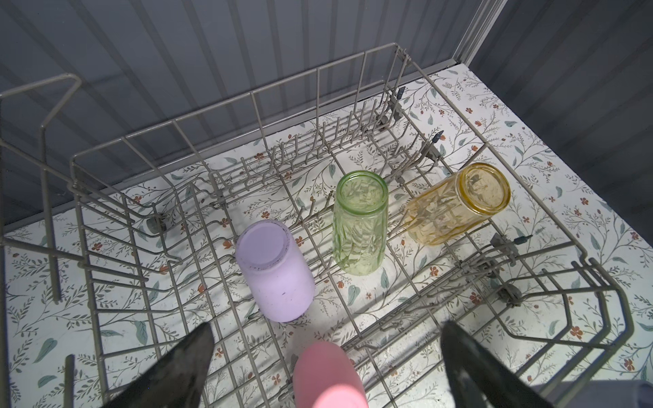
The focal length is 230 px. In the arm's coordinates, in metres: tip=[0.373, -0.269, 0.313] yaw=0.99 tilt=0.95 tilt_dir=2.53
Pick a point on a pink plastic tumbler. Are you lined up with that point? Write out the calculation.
Pink plastic tumbler: at (327, 386)
Where the gripper would land if lowered straight down: (319, 330)
Offset right in the picture ≈ 0.007 m
Offset up in the picture ≈ -0.043 m
Picture right, in the arm's axes = (cos(yaw), sin(yaw)) = (cos(0.99), sin(0.99)) = (0.549, 0.836)
Picture up, in the arm's axes = (-sin(yaw), cos(yaw)) = (-0.836, 0.549)
Move = offset right * picture right + offset up * picture up = 0.007 * (0.549, 0.836) + (-0.043) * (-0.836, 0.549) = (0.040, -0.018) m
New position = tip + move = (0.373, -0.269) + (0.040, -0.018) = (0.413, -0.287) m
Distance to move = sqrt(0.040^2 + (-0.018)^2) = 0.044 m
Lined up (within 0.02 m)? 0.044 >= 0.02, so no
